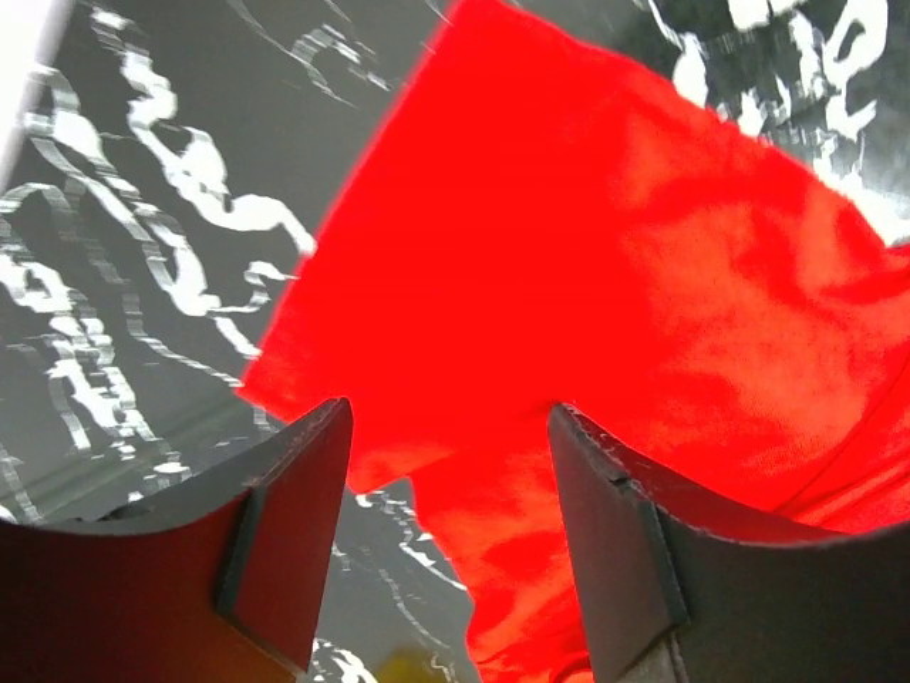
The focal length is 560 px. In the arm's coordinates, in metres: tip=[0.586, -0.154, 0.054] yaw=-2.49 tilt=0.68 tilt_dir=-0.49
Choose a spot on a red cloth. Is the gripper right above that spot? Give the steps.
Red cloth: pixel (550, 234)
Where the gripper would land: (488, 378)
Gap right in the picture ~ 0.019 m
Gap up in the picture ~ 0.047 m
Picture right, in the arm's axes = (cos(yaw), sin(yaw)) = (cos(-2.49), sin(-2.49)) = (-0.795, -0.606)
Picture up, in the arm's axes = (-sin(yaw), cos(yaw)) = (0.606, -0.795)
Move = gap right * picture right + gap up * picture up = 0.019 * (-0.795, -0.606) + 0.047 * (0.606, -0.795) = (0.013, -0.049) m
New position = tip + move = (0.586, -0.154) + (0.013, -0.049) = (0.599, -0.203) m
Distance to move = sqrt(0.013**2 + (-0.049)**2) = 0.051 m
Lined up (within 0.02 m)? 0.051 >= 0.02, so no
